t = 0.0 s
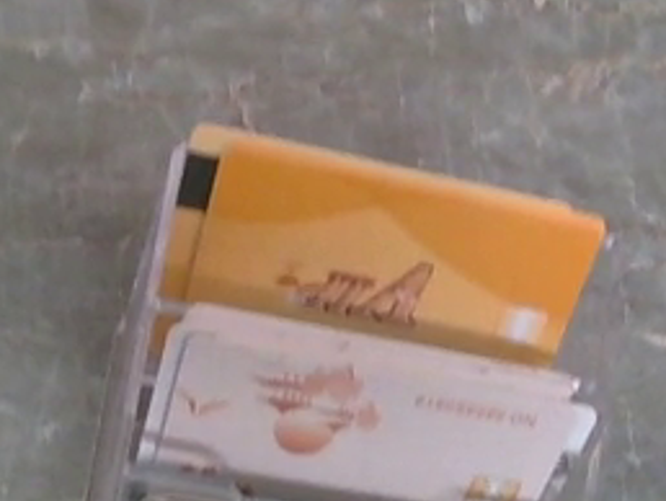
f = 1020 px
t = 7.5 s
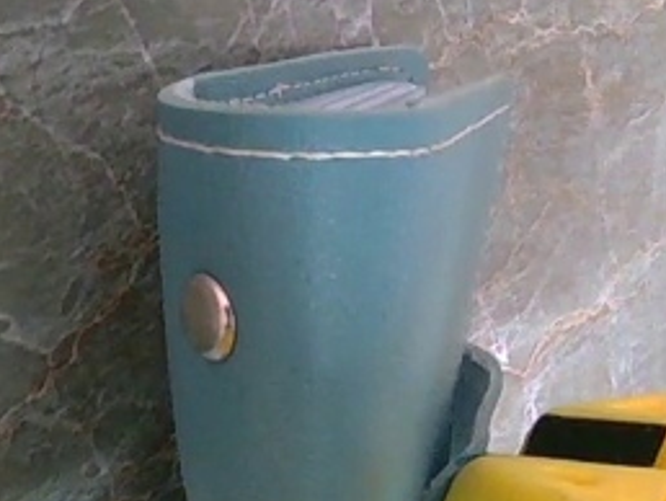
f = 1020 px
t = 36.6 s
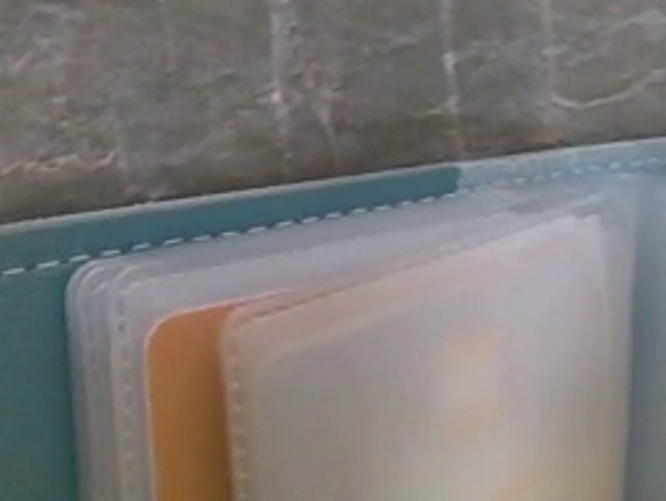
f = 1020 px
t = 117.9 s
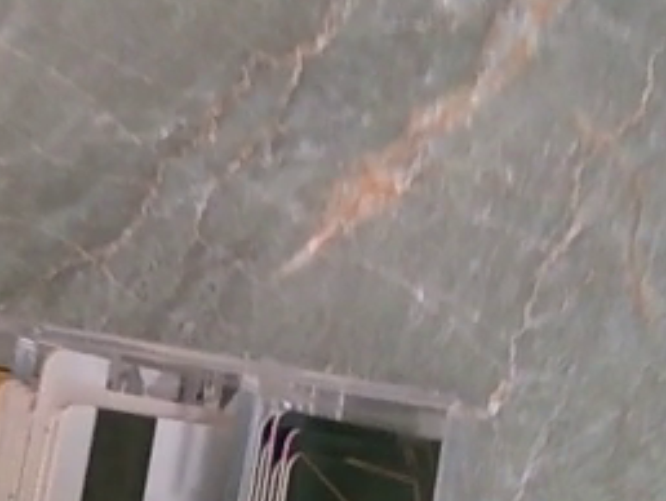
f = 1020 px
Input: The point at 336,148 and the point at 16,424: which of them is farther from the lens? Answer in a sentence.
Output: It's the point at 336,148.
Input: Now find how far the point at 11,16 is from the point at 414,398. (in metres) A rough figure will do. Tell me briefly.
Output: Roughly 0.12 metres.
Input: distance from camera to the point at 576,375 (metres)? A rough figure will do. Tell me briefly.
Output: 0.21 metres or so.
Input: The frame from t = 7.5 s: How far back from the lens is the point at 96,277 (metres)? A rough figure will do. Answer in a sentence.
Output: It's about 0.11 metres away.
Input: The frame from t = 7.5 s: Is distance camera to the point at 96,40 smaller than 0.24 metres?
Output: Yep.
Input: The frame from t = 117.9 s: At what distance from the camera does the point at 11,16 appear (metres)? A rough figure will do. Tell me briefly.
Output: 0.21 metres, roughly.
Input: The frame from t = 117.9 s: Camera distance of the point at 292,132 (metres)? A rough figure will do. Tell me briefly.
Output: 0.21 metres from the camera.
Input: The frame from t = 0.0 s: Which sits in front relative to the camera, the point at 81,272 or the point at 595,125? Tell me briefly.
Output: the point at 81,272
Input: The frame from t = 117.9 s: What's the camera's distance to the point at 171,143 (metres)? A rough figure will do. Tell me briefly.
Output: 0.21 metres or so.
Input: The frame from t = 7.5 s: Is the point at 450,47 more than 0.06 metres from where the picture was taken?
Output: Yep.
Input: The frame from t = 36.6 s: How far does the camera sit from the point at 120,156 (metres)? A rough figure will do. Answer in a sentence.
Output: It's about 0.09 metres away.
